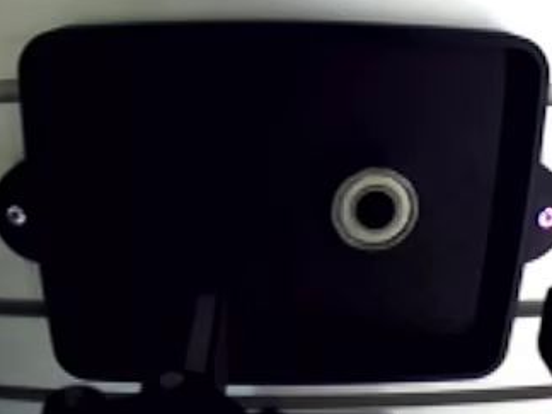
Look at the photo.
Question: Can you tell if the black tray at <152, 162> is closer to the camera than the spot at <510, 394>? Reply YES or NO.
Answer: YES

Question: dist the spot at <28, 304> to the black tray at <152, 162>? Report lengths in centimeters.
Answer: It comes to 10.2 cm.

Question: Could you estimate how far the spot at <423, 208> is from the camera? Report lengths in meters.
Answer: Around 0.255 m.

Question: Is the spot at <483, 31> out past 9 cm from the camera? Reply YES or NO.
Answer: YES

